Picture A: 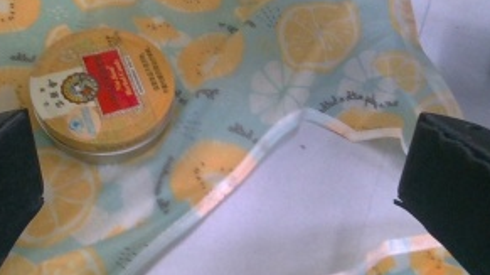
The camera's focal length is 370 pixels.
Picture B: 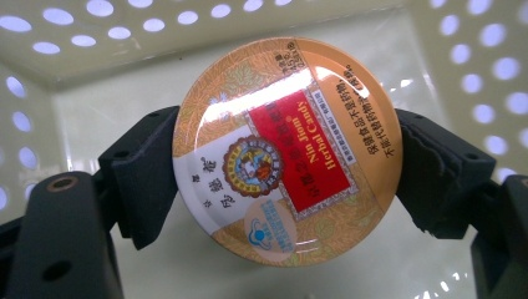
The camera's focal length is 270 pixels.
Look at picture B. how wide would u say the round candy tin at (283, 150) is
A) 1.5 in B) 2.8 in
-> B) 2.8 in
